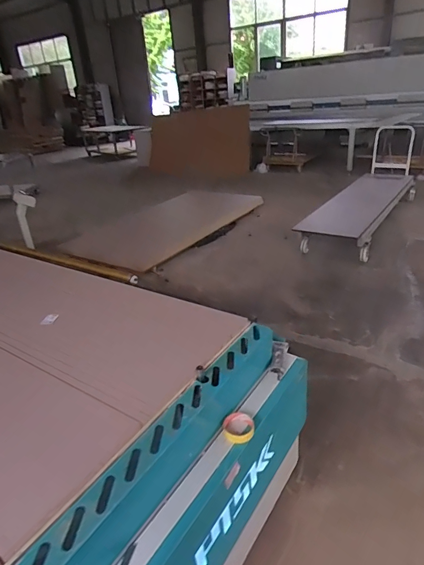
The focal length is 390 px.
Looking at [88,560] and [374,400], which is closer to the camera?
[88,560]

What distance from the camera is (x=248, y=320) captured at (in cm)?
124.4

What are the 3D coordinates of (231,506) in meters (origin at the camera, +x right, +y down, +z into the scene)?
(0.052, 0.589, 1.019)

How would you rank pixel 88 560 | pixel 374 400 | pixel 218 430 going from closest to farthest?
pixel 88 560
pixel 218 430
pixel 374 400

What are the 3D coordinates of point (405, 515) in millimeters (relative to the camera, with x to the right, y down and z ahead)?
(773, 928, 1549)

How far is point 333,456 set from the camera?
177.9 centimetres

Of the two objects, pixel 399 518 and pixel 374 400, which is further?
pixel 374 400

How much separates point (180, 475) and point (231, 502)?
0.18 metres

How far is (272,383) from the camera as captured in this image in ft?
3.99

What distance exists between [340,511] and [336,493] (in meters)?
0.08

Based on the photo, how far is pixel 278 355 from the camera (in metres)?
1.29

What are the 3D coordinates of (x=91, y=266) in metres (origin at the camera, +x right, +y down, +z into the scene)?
(-0.577, -0.075, 1.865)

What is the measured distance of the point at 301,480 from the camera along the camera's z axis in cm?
171.1

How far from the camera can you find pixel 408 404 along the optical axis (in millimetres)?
2092

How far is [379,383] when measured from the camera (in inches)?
88.21

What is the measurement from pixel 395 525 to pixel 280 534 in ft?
1.51

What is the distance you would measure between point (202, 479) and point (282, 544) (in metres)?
0.79

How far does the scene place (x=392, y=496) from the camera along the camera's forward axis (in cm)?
161.8

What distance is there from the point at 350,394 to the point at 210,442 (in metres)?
1.53

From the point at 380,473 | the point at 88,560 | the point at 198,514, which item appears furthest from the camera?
the point at 380,473

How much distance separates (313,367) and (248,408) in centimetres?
137.4

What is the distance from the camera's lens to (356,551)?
4.822 feet

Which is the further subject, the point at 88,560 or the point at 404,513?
the point at 404,513
